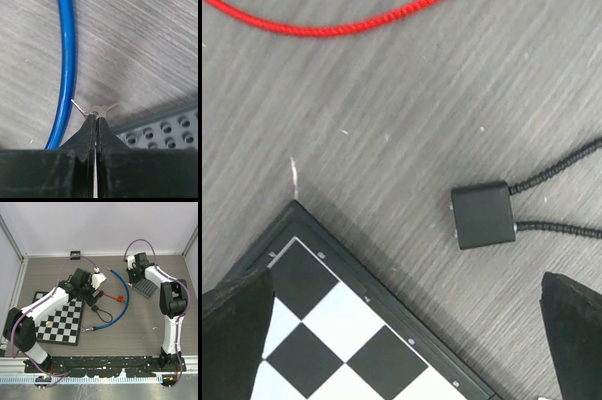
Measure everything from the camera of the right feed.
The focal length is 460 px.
Of the lock located at x=483, y=215 and pixel x=214, y=391, the one farther from the camera is the lock located at x=483, y=215.
From the lens, pixel x=396, y=387 is about 26.3 cm away.
Relative to the camera, pixel x=573, y=218 sits at a depth of 25.5 cm.
The distance of the lock located at x=483, y=215 from pixel x=396, y=387 is about 11.3 cm.
Comparing pixel x=583, y=33 with pixel x=248, y=352, the nearer to the camera is pixel x=248, y=352.
The camera sees pixel x=259, y=243 at a depth of 26.6 cm.
